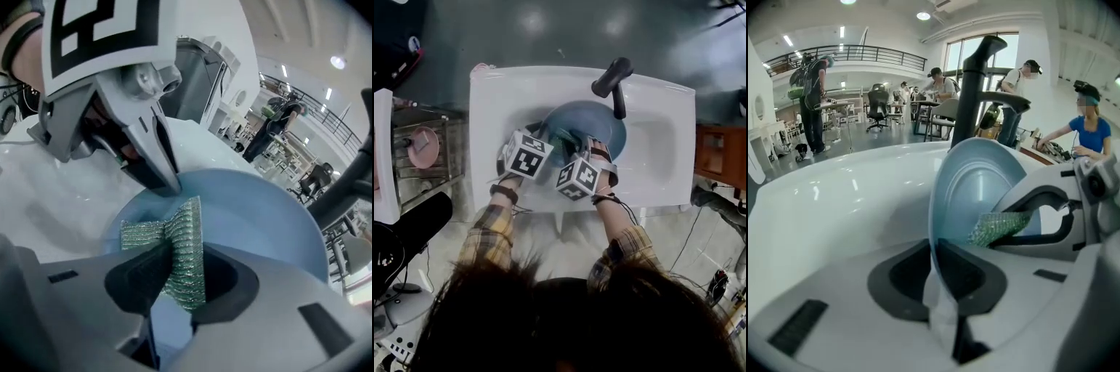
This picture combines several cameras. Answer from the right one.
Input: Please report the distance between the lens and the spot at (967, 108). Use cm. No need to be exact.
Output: 15 cm
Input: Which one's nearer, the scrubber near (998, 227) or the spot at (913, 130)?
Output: the scrubber near (998, 227)
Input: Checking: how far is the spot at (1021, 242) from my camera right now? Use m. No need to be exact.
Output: 0.09 m
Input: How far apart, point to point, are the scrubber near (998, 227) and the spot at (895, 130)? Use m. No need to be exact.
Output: 3.06 m
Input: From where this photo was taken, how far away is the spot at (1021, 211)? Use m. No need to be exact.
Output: 0.10 m
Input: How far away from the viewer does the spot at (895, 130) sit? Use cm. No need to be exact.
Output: 256 cm
